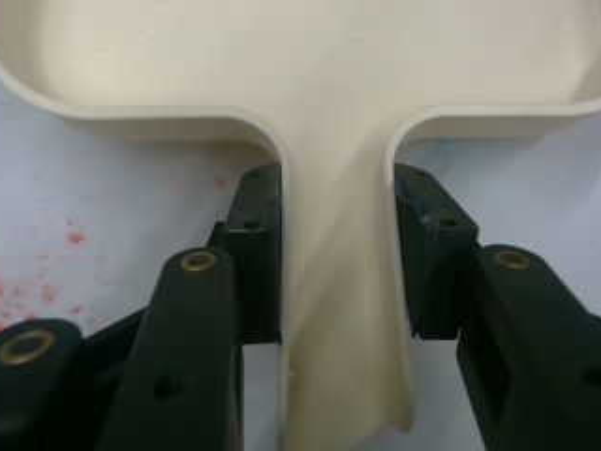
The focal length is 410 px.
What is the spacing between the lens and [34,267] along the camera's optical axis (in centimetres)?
12.1

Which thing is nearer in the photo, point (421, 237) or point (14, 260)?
point (421, 237)

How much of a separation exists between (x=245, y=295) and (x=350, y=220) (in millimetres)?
38

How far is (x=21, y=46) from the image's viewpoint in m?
0.10

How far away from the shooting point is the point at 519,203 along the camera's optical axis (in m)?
0.12

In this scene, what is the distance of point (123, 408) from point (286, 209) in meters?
0.05

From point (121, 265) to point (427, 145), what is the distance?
9.4 cm

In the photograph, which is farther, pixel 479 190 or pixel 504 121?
pixel 479 190

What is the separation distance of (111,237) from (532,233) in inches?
4.91

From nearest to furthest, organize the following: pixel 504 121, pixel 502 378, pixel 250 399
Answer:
1. pixel 502 378
2. pixel 504 121
3. pixel 250 399

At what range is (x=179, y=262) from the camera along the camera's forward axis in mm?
71

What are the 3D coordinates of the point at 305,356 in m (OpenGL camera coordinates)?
(0.001, -0.030, -0.095)

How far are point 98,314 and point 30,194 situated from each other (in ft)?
0.14

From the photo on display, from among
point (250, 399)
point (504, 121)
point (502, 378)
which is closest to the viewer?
point (502, 378)

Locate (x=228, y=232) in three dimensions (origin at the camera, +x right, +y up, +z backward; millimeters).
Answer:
(-13, -1, -73)

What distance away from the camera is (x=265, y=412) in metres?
0.12

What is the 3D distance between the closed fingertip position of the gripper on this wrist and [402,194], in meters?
0.03

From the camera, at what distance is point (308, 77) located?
4.27 inches

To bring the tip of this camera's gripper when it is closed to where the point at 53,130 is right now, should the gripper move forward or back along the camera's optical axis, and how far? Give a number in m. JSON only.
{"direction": "forward", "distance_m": 0.019}

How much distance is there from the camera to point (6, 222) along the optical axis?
12.3 cm

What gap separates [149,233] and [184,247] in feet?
0.04

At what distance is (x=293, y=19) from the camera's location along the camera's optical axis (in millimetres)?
114

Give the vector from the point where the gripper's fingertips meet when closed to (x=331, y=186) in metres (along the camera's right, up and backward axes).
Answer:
(0.000, 0.005, 0.004)

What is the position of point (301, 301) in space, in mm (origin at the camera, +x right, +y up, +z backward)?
(0, -18, -97)

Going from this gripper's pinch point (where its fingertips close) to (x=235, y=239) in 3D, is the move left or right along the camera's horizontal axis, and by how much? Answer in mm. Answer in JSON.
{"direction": "left", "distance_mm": 19}

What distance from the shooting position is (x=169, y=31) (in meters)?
0.11

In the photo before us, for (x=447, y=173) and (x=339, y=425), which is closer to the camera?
(x=339, y=425)
